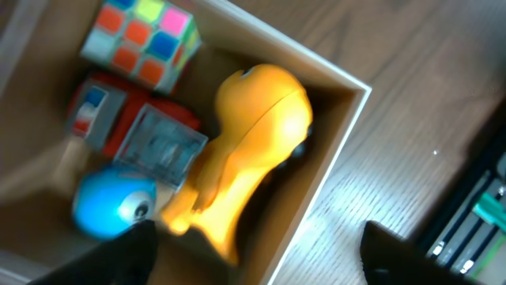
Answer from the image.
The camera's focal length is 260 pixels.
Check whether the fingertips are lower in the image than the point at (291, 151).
Yes
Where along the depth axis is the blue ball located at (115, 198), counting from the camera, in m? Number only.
0.183
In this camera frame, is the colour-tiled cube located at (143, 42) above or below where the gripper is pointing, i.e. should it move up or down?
up
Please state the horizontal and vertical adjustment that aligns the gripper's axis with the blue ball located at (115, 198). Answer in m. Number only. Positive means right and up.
-0.100, -0.044
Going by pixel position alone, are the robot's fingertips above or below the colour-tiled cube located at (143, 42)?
Below
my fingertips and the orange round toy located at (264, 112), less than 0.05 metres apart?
No
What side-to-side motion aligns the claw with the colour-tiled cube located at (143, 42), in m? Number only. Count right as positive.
-0.075
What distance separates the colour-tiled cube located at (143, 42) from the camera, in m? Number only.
0.173
